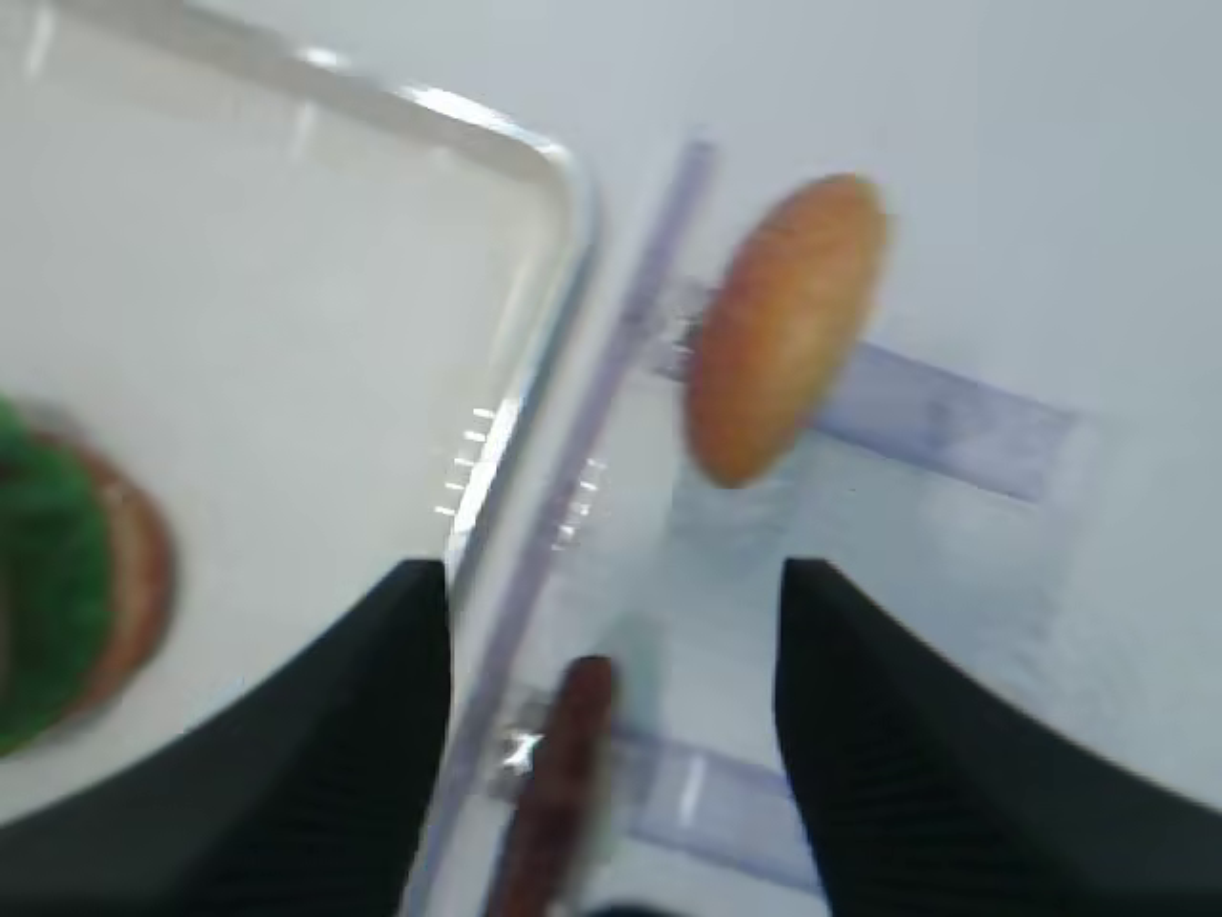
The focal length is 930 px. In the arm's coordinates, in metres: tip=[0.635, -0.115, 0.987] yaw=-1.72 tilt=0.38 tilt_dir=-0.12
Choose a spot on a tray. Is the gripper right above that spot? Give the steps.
Tray: at (291, 276)
Where the gripper would land: (615, 502)
Offset right in the image ~ -0.109 m
Offset up in the image ~ 0.076 m
Image right, in the arm's axes = (cos(yaw), sin(yaw)) = (cos(-1.72), sin(-1.72)) = (-0.149, -0.989)
Image up, in the arm's axes = (-sin(yaw), cos(yaw)) = (0.989, -0.149)
Move = offset right * image right + offset up * image up = -0.109 * (-0.149, -0.989) + 0.076 * (0.989, -0.149) = (0.091, 0.096) m
Goal = tip + move = (0.635, -0.115) + (0.091, 0.096) = (0.726, -0.019) m
Length of the move = sqrt(0.091**2 + 0.096**2) = 0.132 m
Lined up (within 0.02 m)? 0.132 >= 0.02, so no
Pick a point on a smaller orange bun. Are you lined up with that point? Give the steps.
Smaller orange bun: at (787, 316)
Where the gripper would land: (615, 502)
Offset right in the image ~ 0.042 m
Offset up in the image ~ 0.053 m
Image right, in the arm's axes = (cos(yaw), sin(yaw)) = (cos(-1.72), sin(-1.72)) = (-0.149, -0.989)
Image up, in the arm's axes = (-sin(yaw), cos(yaw)) = (0.989, -0.149)
Move = offset right * image right + offset up * image up = 0.042 * (-0.149, -0.989) + 0.053 * (0.989, -0.149) = (0.046, -0.049) m
Goal = tip + move = (0.635, -0.115) + (0.046, -0.049) = (0.681, -0.164) m
Length of the move = sqrt(0.046**2 + (-0.049)**2) = 0.067 m
Lined up (within 0.02 m)? 0.067 >= 0.02, so no
